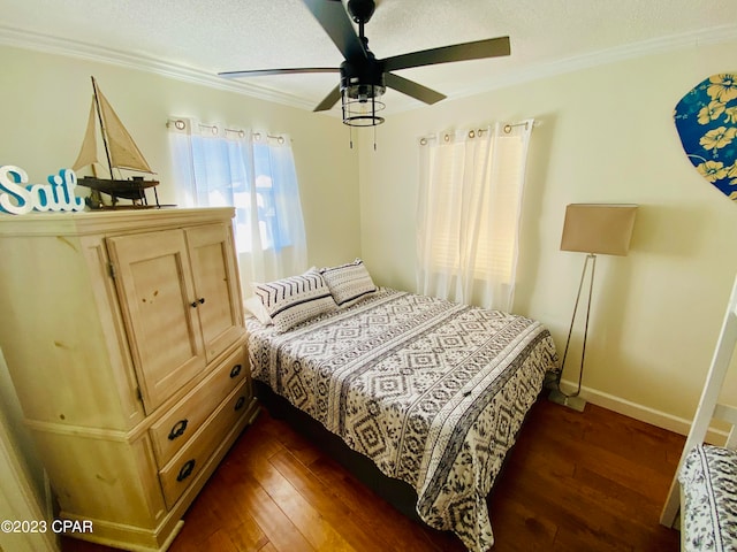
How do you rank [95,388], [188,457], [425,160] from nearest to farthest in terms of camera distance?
[95,388] → [188,457] → [425,160]

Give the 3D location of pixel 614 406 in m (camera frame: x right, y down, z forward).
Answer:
(1.79, 0.95, 2.19)

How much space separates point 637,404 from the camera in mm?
2113

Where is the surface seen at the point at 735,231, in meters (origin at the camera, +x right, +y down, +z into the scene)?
(2.03, -0.25, 1.67)

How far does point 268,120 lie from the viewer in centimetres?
243

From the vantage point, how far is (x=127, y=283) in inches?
45.3

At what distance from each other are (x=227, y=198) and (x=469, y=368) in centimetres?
201

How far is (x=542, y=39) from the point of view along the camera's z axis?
5.49 ft

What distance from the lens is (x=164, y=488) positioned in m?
1.35

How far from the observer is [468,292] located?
2.66 meters

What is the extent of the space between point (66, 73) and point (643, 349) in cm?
376

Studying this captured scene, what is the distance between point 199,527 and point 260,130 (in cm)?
252

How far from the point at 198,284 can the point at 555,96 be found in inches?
100

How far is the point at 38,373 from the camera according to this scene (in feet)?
3.88

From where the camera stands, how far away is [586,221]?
184 centimetres

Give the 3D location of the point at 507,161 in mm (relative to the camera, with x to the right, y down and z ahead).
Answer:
(1061, -876, 2297)

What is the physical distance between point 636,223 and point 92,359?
9.54 ft

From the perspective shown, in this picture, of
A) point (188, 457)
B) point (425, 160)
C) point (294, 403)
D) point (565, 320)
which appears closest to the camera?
point (188, 457)

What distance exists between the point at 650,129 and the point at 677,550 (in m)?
2.16

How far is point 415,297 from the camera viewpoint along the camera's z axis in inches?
110

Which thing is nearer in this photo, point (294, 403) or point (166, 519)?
point (166, 519)

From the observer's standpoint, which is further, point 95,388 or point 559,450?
point 559,450

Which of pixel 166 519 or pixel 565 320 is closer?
pixel 166 519
